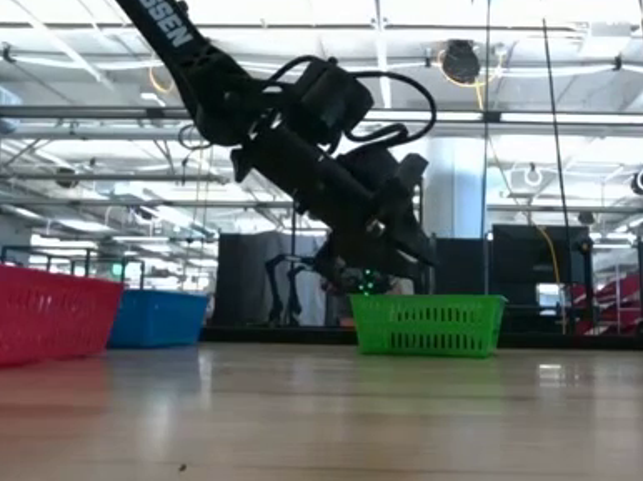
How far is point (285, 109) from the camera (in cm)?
54.3
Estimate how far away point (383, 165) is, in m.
0.561
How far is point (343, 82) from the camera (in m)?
0.533
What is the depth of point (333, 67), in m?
0.536
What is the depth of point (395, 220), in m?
0.500
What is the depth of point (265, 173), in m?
0.517
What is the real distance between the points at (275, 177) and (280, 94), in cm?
7.6
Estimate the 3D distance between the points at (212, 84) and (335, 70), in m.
0.122
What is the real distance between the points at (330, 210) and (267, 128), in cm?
9.5
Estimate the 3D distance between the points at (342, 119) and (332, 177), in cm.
6.6
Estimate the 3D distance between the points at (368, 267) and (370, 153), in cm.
11.7
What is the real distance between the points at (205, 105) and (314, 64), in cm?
12.5
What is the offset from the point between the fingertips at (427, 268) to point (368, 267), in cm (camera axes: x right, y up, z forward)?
-6.1, 0.2, 0.0
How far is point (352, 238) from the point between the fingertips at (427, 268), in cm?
8.4
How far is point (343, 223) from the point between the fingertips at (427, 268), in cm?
10.4
